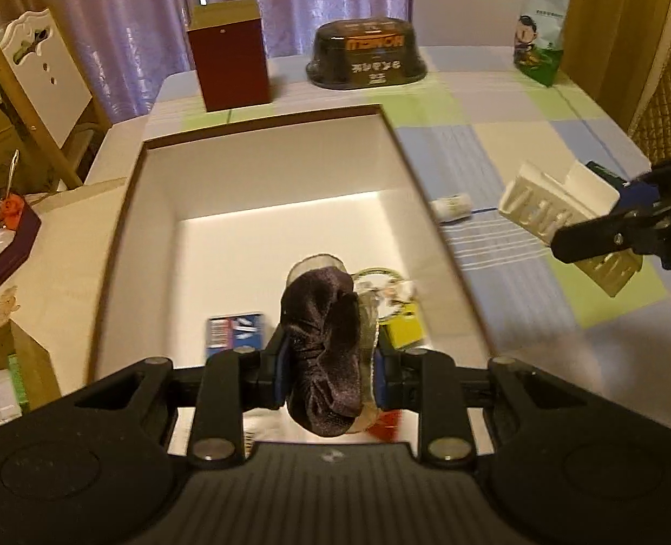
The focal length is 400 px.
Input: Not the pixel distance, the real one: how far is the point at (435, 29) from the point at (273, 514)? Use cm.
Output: 150.5 centimetres
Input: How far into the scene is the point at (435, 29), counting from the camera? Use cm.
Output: 120.8 centimetres
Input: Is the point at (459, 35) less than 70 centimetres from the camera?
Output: No
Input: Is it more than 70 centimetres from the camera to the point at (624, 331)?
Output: No
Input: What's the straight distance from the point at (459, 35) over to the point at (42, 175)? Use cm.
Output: 132.7 centimetres
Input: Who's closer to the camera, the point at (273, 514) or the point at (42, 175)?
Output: The point at (273, 514)
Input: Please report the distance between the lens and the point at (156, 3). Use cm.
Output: 118.9 centimetres
